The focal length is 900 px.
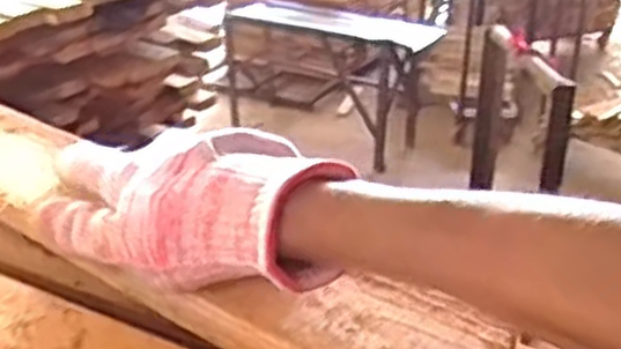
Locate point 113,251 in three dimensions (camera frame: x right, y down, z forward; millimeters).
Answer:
(-88, 35, 406)

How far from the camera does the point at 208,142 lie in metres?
0.411

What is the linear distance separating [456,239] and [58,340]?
17.5 cm

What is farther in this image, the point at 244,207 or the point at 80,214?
the point at 80,214

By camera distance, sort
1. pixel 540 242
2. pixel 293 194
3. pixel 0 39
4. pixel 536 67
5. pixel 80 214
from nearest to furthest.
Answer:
pixel 540 242 → pixel 293 194 → pixel 80 214 → pixel 0 39 → pixel 536 67

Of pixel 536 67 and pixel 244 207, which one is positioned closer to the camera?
pixel 244 207

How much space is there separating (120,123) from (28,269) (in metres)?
0.526

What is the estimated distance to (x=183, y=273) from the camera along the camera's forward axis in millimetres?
397

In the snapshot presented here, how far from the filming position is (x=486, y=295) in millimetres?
349

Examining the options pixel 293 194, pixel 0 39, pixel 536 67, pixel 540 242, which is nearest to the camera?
pixel 540 242

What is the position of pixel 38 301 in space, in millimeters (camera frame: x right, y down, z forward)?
(-123, 58, 412)

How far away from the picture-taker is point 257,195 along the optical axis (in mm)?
376

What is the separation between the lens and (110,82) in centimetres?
93.4

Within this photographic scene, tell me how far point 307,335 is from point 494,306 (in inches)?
3.21

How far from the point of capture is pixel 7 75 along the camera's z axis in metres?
0.810

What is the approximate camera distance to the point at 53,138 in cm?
53.5

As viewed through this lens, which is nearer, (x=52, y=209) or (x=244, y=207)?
(x=244, y=207)

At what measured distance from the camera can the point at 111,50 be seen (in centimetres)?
94.3

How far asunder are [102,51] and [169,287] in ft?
1.904

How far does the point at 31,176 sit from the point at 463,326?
252 millimetres

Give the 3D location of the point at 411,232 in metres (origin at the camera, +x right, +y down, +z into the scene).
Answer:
(0.040, 0.023, 0.355)

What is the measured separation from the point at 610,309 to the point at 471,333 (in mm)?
73

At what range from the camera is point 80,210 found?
42.7 cm
